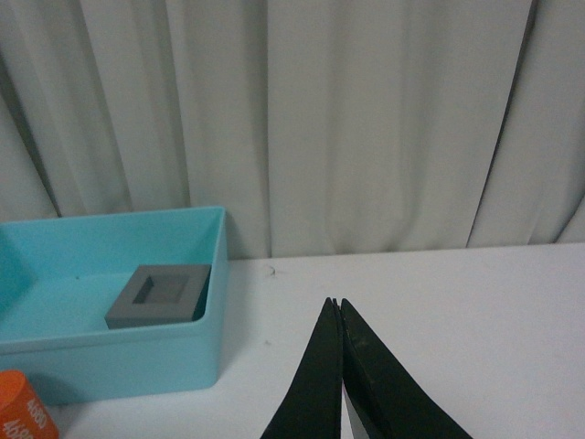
Relative to the camera, the surface at [285, 112] is deeper than the surface at [145, 317] by 87 mm.
The straight-line distance between the surface at [285, 112] and the surface at [185, 98] is 122 mm.
The surface at [162, 252] appears at a camera distance of 547 mm.
